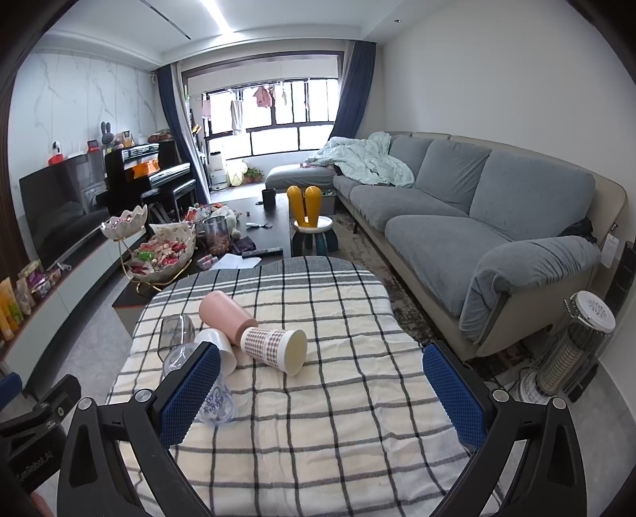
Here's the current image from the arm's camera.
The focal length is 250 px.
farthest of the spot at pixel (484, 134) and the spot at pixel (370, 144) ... spot at pixel (370, 144)
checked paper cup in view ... True
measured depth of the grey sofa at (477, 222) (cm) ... 116.9
